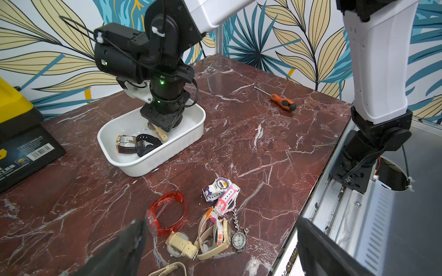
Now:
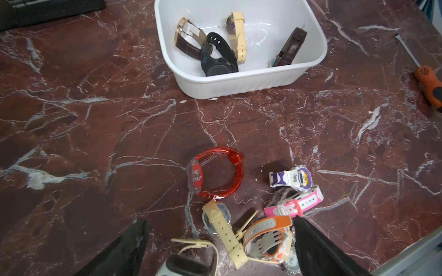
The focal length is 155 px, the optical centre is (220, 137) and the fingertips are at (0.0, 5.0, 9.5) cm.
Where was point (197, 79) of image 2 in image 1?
[134, 162]
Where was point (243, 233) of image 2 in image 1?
[198, 241]
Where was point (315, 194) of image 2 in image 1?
[231, 188]
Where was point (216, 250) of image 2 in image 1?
[183, 267]
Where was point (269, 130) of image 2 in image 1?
[199, 169]
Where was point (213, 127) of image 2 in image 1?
[160, 187]
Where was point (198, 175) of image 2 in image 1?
[152, 218]
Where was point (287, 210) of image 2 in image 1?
[218, 208]
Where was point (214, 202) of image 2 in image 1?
[173, 233]
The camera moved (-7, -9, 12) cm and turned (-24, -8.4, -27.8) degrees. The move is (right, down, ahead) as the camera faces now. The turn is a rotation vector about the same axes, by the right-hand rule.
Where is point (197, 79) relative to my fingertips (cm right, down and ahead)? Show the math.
Match in image 1: (134, 162)
Lens distortion: small
Corrected for the turn = (134, 162) rotated by (24, 8.4, 27.8) degrees = (170, 60)
Shift in x = 170 - 197 = -27 px
Pixels from centre = 170 - 220 = -50 px
Depth = (focal length * move right - pixels from centre * move ahead) / shift = (155 * (-7) - (-50) * 12) / (-27) = (-1085 - (-600)) / (-27) = -485 / (-27) = 18.0 cm
Right of the camera ~ -2.6 cm
Down from the camera ~ -6.4 cm
From the fingertips = (right, down, depth) - fingertips = (-2.6, -6.4, 18.0) - (0.0, 5.0, 9.5) = (-2.6, -11.4, 8.5) cm
Between the fingers? no
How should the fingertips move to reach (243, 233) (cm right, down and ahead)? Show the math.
Match in image 1: (198, 241)
Lens distortion: small
Corrected for the turn = (198, 241) rotated by (24, 8.4, 27.8) degrees = (198, 152)
Shift in y = 152 - 233 = -81 px
Pixels from centre = 152 - 137 = 15 px
Depth = (focal length * move down - pixels from centre * move ahead) / shift = (155 * (-9) - 15 * 12) / (-81) = (-1395 - 180) / (-81) = -1575 / (-81) = 19.4 cm
Right of the camera ~ 2.9 cm
Down from the camera ~ 11.3 cm
From the fingertips = (right, down, depth) - fingertips = (2.9, 11.3, 19.4) - (0.0, 5.0, 9.5) = (2.9, 6.3, 9.9) cm
Between the fingers? no
